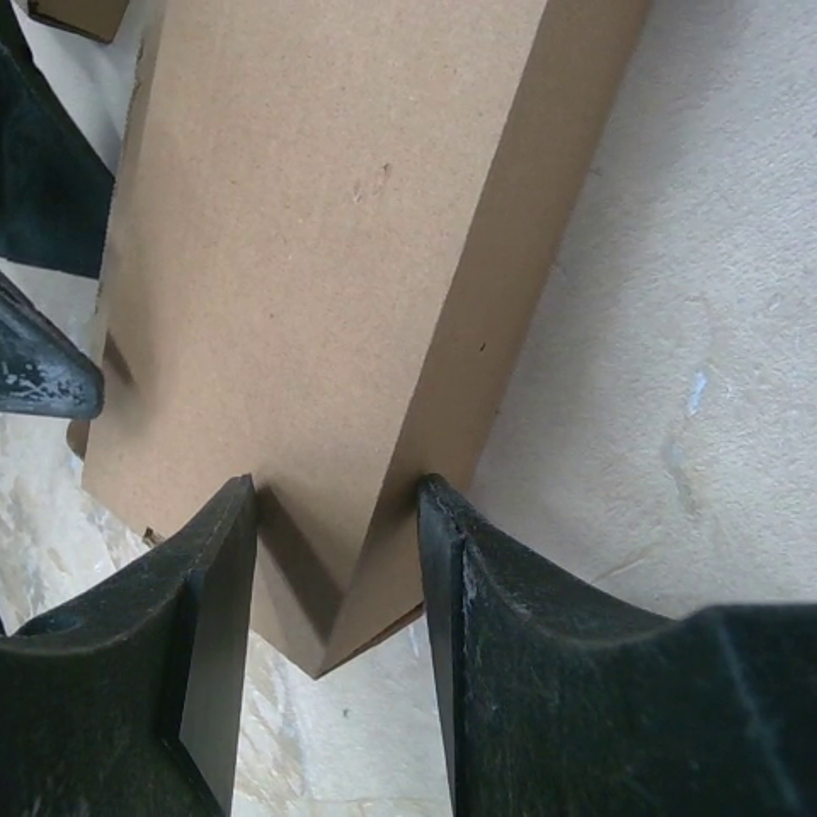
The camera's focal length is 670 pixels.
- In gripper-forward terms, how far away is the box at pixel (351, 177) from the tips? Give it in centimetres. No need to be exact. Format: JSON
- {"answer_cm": 3}
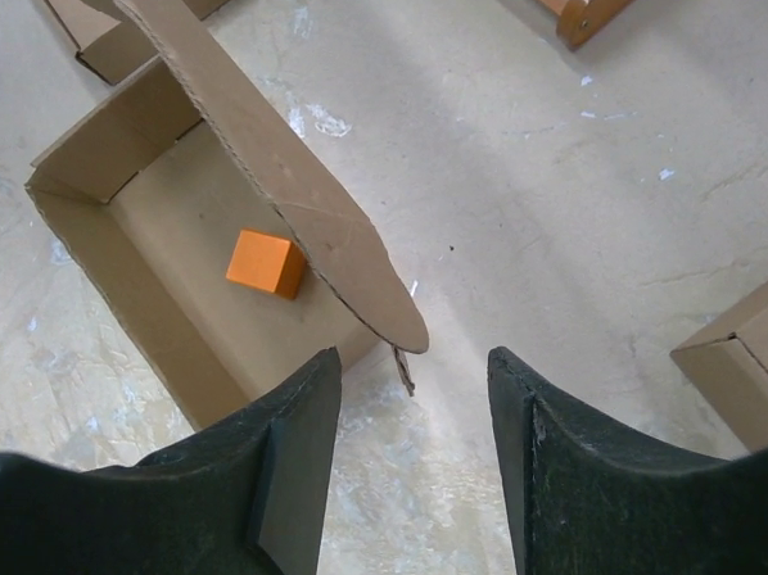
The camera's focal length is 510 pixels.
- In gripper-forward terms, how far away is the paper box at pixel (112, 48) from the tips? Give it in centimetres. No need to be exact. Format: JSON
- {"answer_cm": 24}
